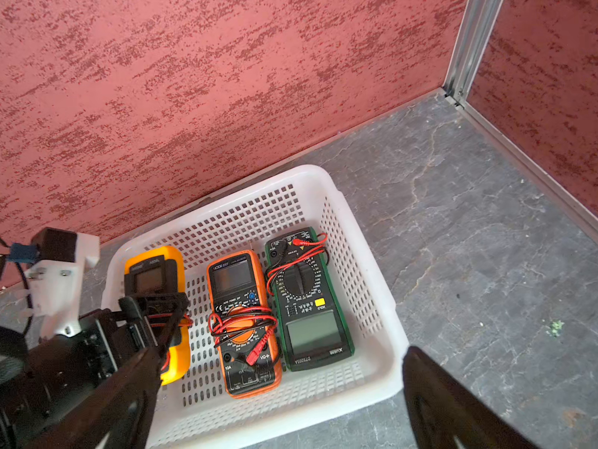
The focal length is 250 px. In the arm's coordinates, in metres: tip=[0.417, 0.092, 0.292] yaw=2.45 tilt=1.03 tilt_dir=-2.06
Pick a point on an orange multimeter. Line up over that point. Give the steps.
Orange multimeter: pixel (236, 280)
Going straight down, the gripper lands at: (339, 374)
Gap right in the image ~ -0.134 m
Gap up in the image ~ 0.111 m
Image right, in the arm's axes = (cos(yaw), sin(yaw)) = (cos(2.45), sin(2.45)) = (-0.770, 0.638)
Image up, in the arm's axes = (-sin(yaw), cos(yaw)) = (-0.638, -0.770)
Move = gap right * image right + gap up * image up = -0.134 * (-0.770, 0.638) + 0.111 * (-0.638, -0.770) = (0.032, -0.171) m
Goal = tip + move = (0.417, 0.092) + (0.032, -0.171) = (0.449, -0.079) m
Length of the move = sqrt(0.032**2 + (-0.171)**2) = 0.174 m
Lined up before the move (within 0.02 m)? 0.174 >= 0.02, so no
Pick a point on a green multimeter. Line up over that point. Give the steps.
Green multimeter: pixel (313, 334)
Going straight down, the gripper lands at: (339, 374)
Gap right in the image ~ -0.030 m
Gap up in the image ~ 0.043 m
Image right, in the arm's axes = (cos(yaw), sin(yaw)) = (cos(2.45), sin(2.45)) = (-0.770, 0.638)
Image up, in the arm's axes = (-sin(yaw), cos(yaw)) = (-0.638, -0.770)
Move = gap right * image right + gap up * image up = -0.030 * (-0.770, 0.638) + 0.043 * (-0.638, -0.770) = (-0.004, -0.052) m
Goal = tip + move = (0.417, 0.092) + (-0.004, -0.052) = (0.413, 0.040) m
Length of the move = sqrt((-0.004)**2 + (-0.052)**2) = 0.052 m
Lined up before the move (within 0.02 m)? 0.052 >= 0.02, so no
